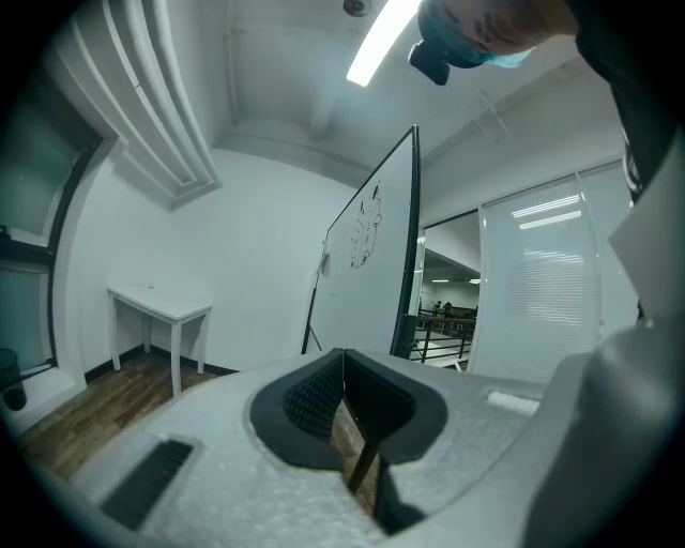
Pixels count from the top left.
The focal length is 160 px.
the spot at (268,295) depth from viewpoint: 158cm.
sensor-to-spot at (243,360) distance: 144cm.
the spot at (439,143) range from camera: 190cm.
measured distance the spot at (210,298) to the spot at (439,143): 368cm.
